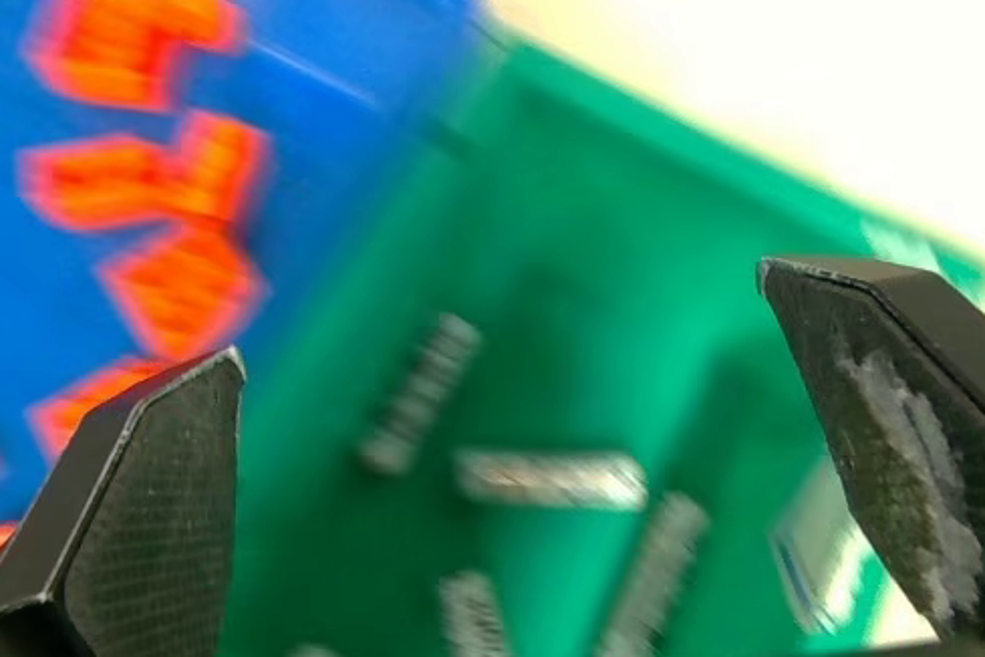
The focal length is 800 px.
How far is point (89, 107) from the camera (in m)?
0.231
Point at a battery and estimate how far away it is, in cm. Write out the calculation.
Position in the image: (563, 480)
Endpoints: (457, 478), (645, 482)
Span in pixels = sqrt((645 - 457)^2 + (482 - 478)^2) = 188 px
Actual span: about 4.9 cm
Distance = focal length * actual span / span in pixels = 800 * 4.9 / 188 = 20.9 cm
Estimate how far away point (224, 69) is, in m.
0.234
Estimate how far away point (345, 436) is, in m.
0.199
